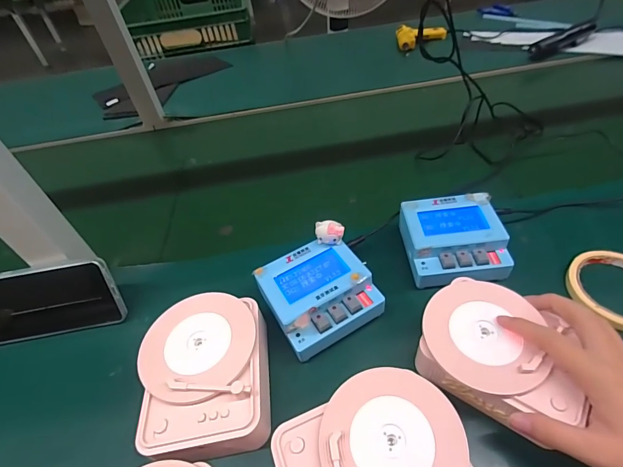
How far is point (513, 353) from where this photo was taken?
0.903 feet

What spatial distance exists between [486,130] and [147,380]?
0.567m

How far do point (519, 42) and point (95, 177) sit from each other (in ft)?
3.264

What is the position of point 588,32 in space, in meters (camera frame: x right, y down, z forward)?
(0.650, -0.472, 0.788)

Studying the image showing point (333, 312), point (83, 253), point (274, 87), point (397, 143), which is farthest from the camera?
point (274, 87)

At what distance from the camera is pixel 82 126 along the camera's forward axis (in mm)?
885

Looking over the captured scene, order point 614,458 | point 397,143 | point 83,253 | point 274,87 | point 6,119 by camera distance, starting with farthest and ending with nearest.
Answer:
point 274,87
point 6,119
point 397,143
point 83,253
point 614,458

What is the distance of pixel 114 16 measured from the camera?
61.5 centimetres

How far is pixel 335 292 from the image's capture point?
0.341m

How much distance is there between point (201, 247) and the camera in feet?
2.062

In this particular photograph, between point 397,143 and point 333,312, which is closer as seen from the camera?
point 333,312

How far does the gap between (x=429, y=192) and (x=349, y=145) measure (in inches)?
6.50

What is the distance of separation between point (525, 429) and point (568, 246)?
24.9 centimetres

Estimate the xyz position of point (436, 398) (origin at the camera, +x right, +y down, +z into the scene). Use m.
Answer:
(0.095, 0.124, 0.259)

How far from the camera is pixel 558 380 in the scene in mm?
260

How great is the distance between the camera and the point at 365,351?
1.132 ft

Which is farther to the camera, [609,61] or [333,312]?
[609,61]

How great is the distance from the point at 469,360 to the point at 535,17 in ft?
3.553

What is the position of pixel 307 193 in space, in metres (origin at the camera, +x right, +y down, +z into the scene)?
(-0.007, -0.076, 0.661)

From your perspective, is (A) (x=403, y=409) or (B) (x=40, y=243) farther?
(B) (x=40, y=243)

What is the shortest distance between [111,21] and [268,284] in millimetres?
572

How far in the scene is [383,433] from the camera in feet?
0.824

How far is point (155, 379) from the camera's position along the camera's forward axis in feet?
0.990
